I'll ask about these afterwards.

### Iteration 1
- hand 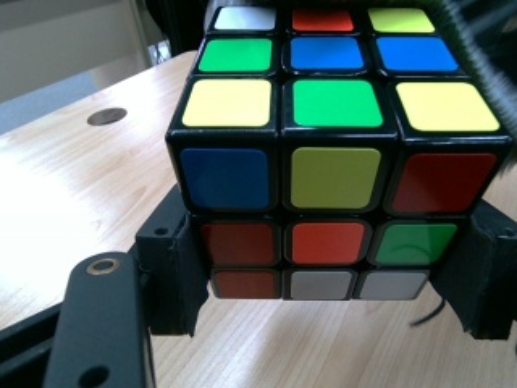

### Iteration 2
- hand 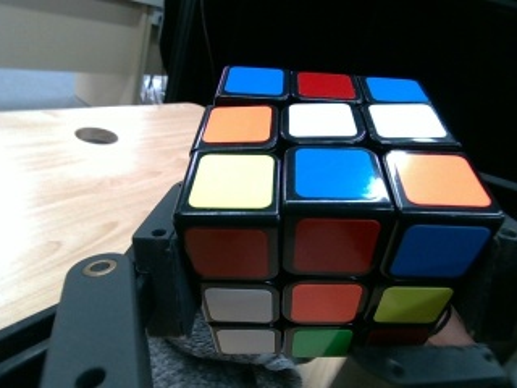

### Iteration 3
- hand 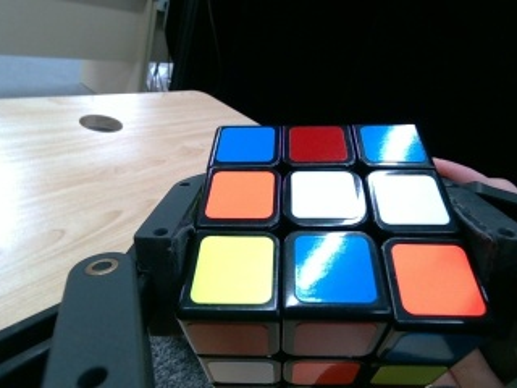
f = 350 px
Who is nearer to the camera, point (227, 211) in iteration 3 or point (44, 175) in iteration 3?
point (227, 211) in iteration 3
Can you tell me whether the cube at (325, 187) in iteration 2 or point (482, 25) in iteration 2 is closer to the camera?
the cube at (325, 187) in iteration 2
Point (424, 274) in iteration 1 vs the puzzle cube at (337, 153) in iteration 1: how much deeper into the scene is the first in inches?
0.9 in
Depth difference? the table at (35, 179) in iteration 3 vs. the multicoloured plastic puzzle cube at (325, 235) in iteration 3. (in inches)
9.6 in
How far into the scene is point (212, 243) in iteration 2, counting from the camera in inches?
3.0 in
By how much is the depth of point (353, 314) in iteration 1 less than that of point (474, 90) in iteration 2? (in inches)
30.3 in
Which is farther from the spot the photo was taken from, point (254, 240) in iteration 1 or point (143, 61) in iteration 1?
point (143, 61) in iteration 1
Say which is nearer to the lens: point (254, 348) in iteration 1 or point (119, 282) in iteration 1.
point (119, 282) in iteration 1
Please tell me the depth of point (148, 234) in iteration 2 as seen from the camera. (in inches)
3.0 in
